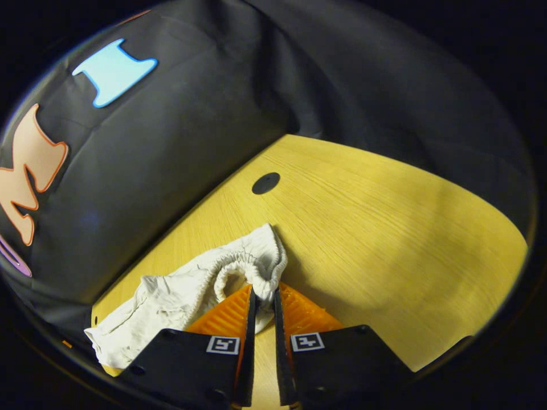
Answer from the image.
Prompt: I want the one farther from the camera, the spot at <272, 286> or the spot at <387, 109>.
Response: spot at <387, 109>

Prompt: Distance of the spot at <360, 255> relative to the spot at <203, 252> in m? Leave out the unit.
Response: 0.23

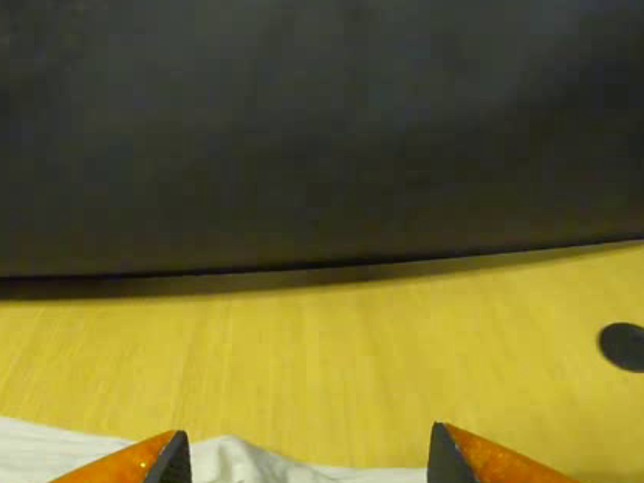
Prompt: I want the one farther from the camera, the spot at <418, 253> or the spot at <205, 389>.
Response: spot at <418, 253>

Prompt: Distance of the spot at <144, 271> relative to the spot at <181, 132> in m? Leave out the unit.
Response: 0.14

